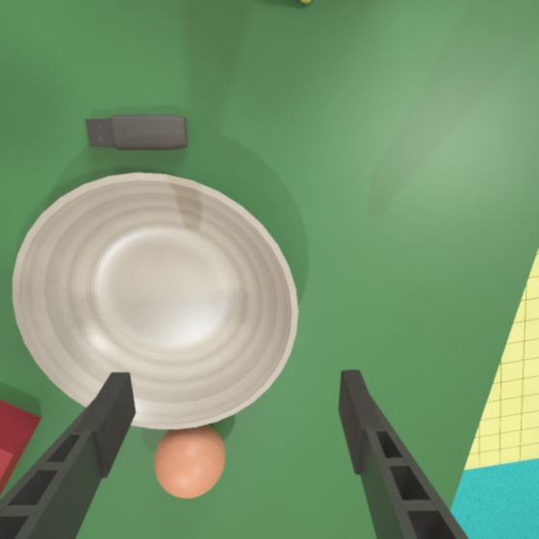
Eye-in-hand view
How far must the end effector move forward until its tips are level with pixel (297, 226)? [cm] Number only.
8

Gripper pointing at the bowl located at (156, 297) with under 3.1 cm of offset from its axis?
No

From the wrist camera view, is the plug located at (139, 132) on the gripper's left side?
Yes

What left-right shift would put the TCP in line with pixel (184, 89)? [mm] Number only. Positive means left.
26

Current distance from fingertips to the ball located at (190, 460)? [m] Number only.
0.09

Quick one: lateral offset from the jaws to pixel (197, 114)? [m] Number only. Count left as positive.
0.02

